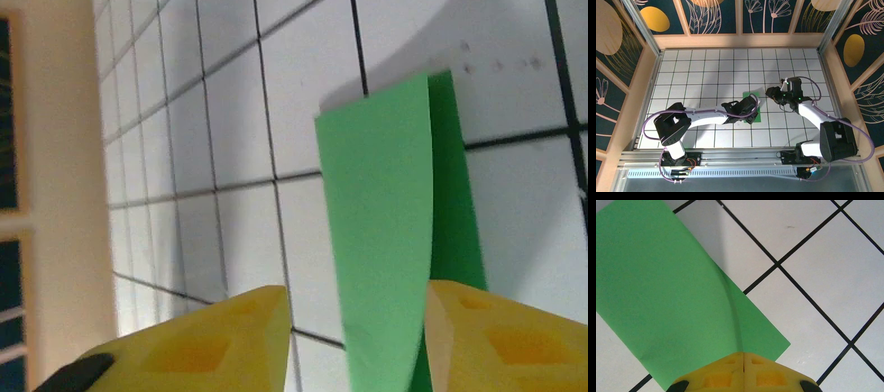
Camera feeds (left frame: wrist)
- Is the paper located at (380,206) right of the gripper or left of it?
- Right
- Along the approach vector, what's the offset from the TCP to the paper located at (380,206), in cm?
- Roughly 12.0 cm
